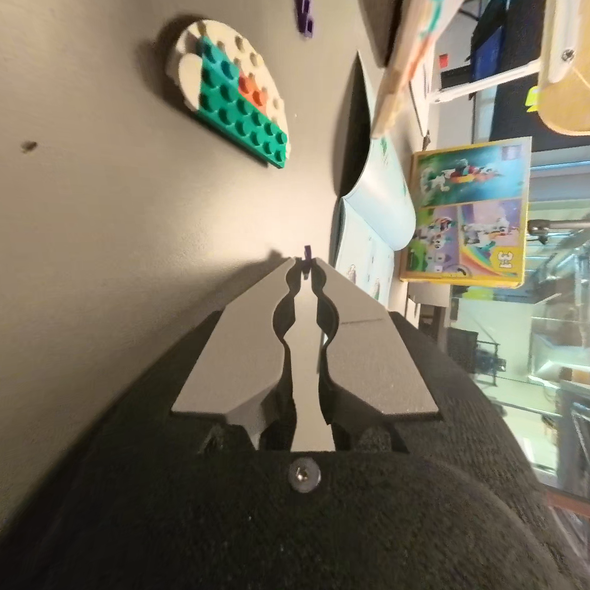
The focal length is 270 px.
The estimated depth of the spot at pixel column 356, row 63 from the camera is 0.201 meters.
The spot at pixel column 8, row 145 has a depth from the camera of 0.059 meters.
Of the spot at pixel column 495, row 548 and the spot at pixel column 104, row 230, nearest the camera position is the spot at pixel column 495, row 548.
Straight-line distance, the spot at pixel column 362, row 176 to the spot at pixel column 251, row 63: 0.104 meters.
